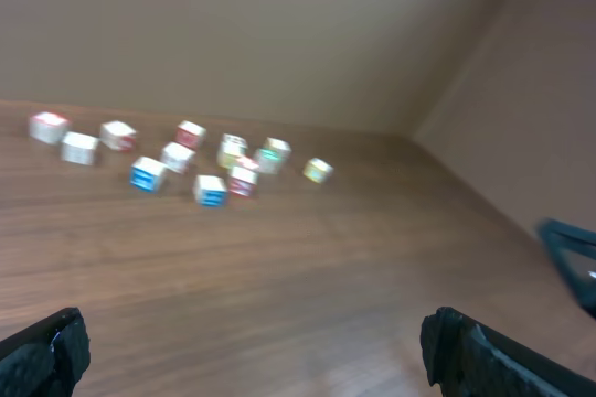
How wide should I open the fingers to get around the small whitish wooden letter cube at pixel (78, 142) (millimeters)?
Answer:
39 mm
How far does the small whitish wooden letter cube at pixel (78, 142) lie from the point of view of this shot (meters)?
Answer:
0.467 m or so.
